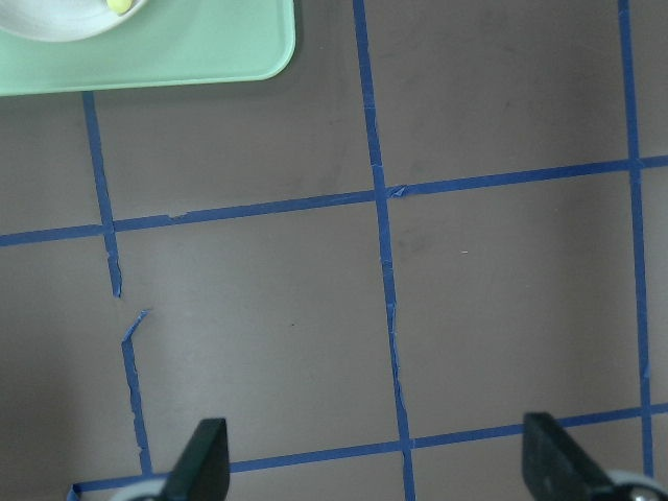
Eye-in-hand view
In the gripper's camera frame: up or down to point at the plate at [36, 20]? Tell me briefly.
Should be up.
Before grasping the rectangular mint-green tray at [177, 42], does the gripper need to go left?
yes
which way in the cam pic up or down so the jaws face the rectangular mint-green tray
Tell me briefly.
Needs to go up.
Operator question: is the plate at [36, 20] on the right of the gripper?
no
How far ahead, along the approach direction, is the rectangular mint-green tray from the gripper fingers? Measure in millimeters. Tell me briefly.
The rectangular mint-green tray is 276 millimeters ahead.
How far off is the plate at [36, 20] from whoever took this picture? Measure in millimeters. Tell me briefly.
Somewhere near 406 millimeters.
